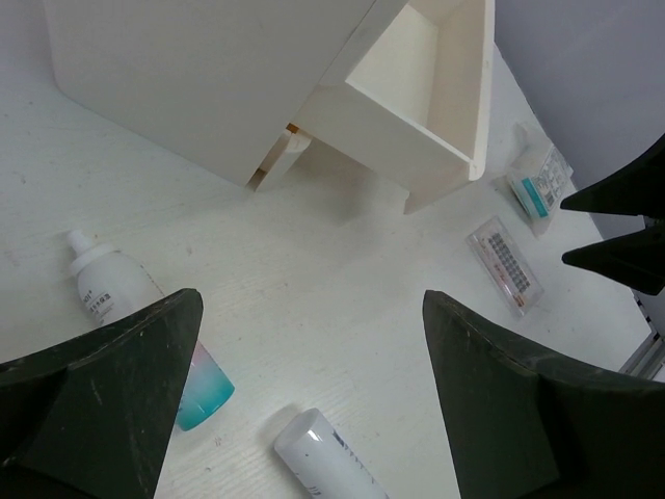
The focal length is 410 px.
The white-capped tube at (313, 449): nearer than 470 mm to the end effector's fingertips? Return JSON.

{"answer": true}

